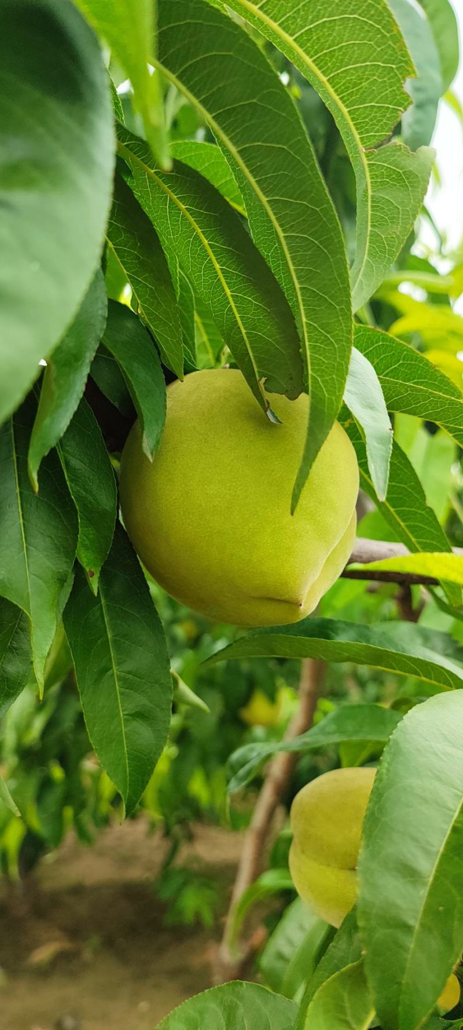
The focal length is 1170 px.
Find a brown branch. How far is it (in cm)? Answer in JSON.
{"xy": [264, 819], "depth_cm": 75.4}
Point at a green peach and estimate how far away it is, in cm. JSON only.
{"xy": [238, 503], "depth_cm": 28.5}
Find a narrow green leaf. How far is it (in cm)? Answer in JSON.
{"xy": [121, 669], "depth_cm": 31.7}
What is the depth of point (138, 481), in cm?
30.0
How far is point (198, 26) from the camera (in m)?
0.239
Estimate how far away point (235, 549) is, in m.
0.288
